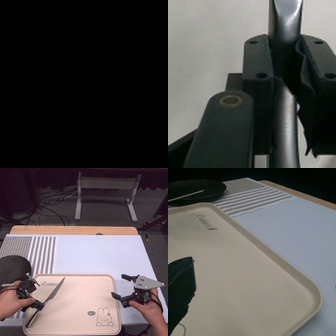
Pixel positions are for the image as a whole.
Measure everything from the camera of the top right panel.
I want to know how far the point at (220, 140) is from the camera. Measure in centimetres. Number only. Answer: 6.1
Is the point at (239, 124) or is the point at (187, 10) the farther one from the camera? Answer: point at (187, 10)
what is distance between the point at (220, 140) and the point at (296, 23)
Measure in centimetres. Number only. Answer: 5.2
